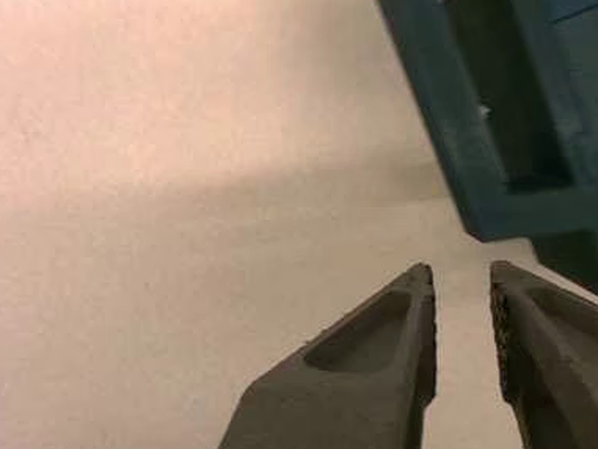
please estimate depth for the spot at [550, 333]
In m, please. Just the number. 0.095
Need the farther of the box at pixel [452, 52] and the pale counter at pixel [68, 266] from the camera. pale counter
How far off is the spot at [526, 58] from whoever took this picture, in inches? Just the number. 8.4
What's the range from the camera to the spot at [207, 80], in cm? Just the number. 29.0
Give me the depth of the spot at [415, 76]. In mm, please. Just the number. 209
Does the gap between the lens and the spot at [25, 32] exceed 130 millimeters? yep
